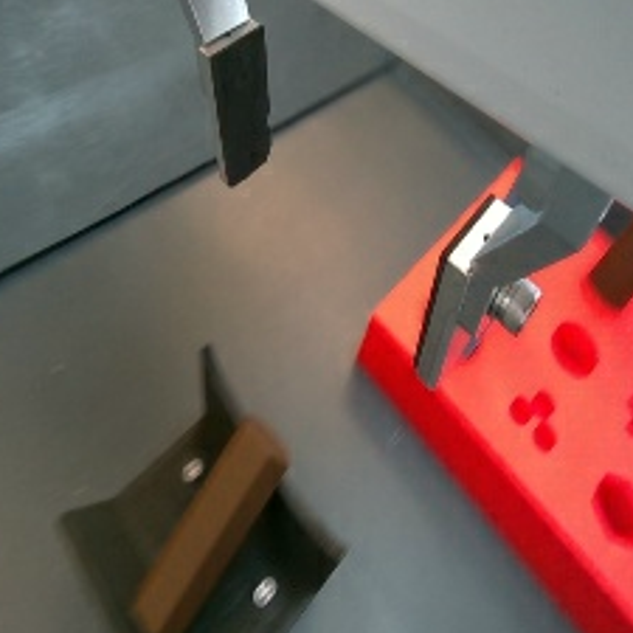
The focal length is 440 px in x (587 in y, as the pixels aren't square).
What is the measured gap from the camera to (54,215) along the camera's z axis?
0.351 m

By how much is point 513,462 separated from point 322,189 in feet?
0.858

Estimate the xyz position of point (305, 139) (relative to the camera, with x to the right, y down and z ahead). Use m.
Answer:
(-0.012, -0.143, 0.476)

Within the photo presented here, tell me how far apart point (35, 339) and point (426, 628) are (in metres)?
0.317

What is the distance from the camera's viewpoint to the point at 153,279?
36.3 cm

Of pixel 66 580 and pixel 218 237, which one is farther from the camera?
pixel 218 237

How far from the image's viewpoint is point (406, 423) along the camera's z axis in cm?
34.8

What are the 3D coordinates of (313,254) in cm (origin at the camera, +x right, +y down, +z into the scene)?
(-0.3, -4.3, 40.7)

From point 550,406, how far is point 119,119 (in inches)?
15.32

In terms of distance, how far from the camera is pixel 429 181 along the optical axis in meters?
0.483

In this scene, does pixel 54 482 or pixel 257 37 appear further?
pixel 54 482

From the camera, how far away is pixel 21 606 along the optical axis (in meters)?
0.248

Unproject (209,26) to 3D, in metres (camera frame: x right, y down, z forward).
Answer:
(-0.037, -0.074, 0.150)

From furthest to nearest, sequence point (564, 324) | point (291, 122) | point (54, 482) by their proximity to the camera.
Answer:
1. point (291, 122)
2. point (564, 324)
3. point (54, 482)

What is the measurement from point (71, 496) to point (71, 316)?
10.8 centimetres

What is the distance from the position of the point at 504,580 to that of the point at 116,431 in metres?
0.285

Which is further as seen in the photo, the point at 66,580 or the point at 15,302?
the point at 15,302

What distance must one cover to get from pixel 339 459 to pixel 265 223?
18.2 cm

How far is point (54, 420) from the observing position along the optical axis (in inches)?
11.73

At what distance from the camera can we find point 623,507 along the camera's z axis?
305mm

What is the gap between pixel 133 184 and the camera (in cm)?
38.6

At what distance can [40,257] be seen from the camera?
35.2cm

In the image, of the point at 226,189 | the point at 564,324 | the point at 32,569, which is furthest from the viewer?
the point at 226,189
